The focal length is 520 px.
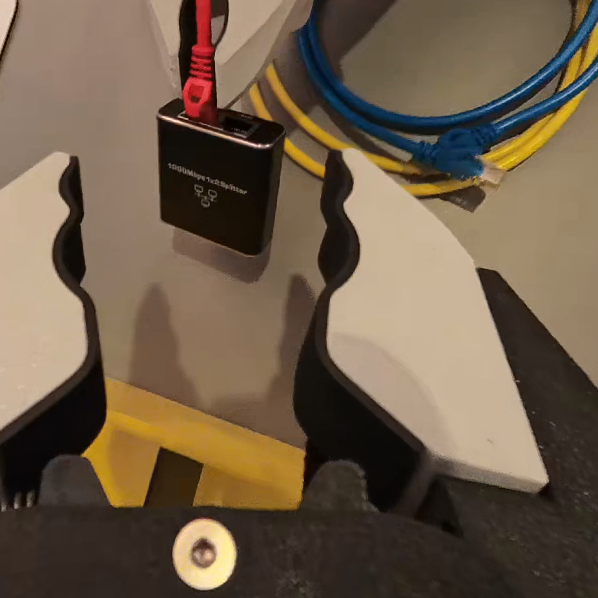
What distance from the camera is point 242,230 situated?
0.219m

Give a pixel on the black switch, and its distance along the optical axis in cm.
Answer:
(218,186), 20.7 cm

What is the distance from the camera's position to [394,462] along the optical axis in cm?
7.3

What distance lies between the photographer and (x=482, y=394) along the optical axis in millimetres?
78

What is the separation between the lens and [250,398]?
27.7 centimetres

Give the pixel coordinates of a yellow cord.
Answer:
(395, 169)

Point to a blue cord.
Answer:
[531,92]

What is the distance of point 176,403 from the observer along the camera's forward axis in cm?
27.6

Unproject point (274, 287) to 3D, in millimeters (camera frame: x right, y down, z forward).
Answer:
(-15, -8, 278)

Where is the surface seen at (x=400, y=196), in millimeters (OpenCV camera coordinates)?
(20, -22, 111)

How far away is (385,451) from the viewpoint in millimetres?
73

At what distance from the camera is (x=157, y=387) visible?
283mm

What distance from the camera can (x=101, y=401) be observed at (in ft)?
0.256
